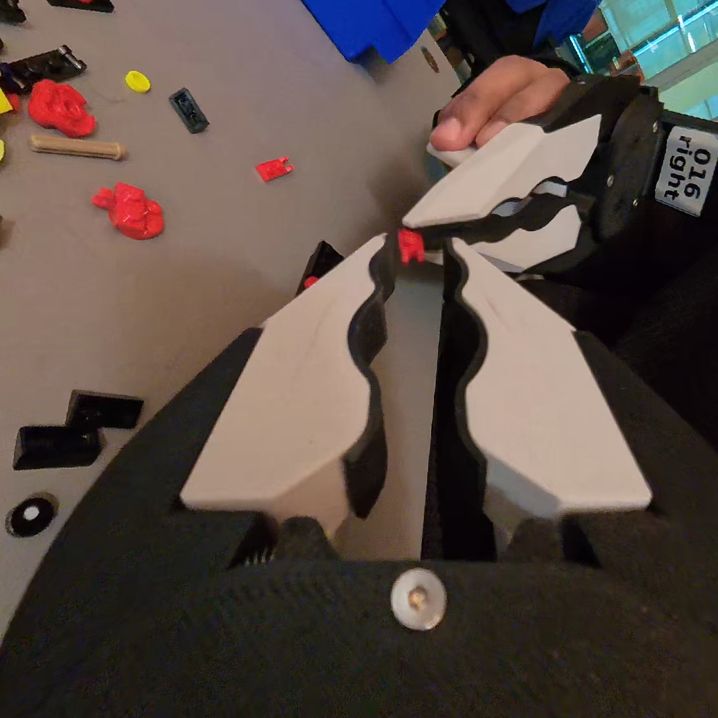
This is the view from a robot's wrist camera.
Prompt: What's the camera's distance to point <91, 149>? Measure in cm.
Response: Approximately 15.4 centimeters.

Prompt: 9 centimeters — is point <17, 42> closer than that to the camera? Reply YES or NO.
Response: NO.

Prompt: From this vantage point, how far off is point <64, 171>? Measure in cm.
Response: Approximately 15.1 centimeters.

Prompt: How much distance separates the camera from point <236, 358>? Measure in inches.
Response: Approximately 3.7 inches.

